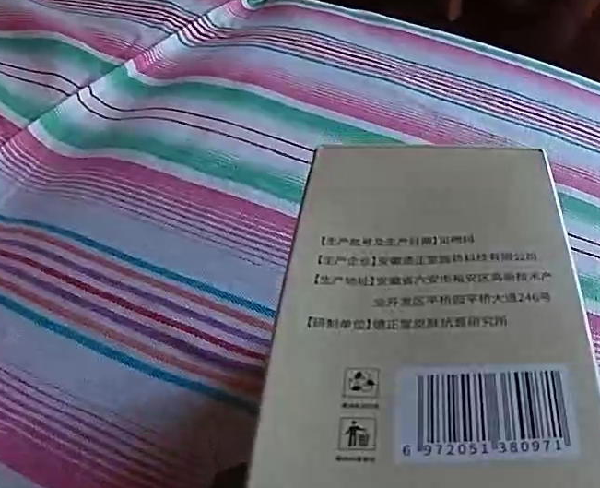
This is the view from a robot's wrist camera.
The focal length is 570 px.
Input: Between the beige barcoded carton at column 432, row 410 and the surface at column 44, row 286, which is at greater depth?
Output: the surface at column 44, row 286
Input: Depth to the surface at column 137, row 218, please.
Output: roughly 0.177 m
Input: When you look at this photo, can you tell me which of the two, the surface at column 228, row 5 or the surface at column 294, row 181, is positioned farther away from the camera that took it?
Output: the surface at column 228, row 5
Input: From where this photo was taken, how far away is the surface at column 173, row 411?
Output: roughly 0.129 m
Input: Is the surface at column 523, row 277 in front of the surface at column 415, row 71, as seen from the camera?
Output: yes
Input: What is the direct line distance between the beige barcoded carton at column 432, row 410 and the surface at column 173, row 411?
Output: roughly 0.077 m
